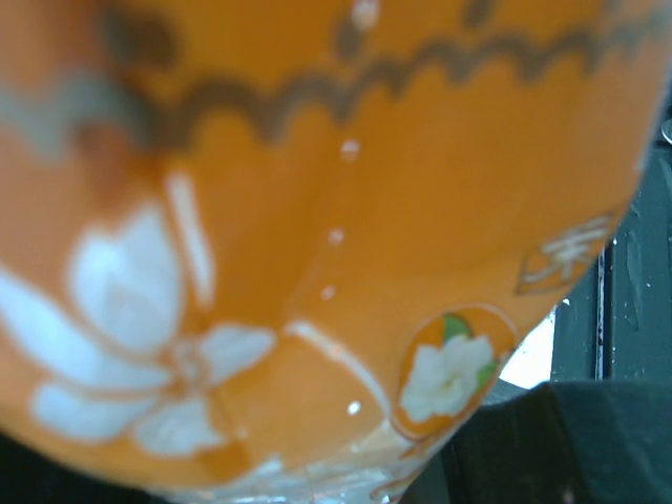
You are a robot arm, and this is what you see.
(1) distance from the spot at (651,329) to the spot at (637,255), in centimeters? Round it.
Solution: roughly 5 centimeters
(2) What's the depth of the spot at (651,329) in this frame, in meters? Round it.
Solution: It's about 0.28 meters away.
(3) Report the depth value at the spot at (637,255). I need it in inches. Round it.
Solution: That's 12 inches.
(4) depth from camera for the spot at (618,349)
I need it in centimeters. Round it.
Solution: 27 centimeters.
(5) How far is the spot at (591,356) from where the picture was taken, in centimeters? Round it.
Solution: Close to 28 centimeters.
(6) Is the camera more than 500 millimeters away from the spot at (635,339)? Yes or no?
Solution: No
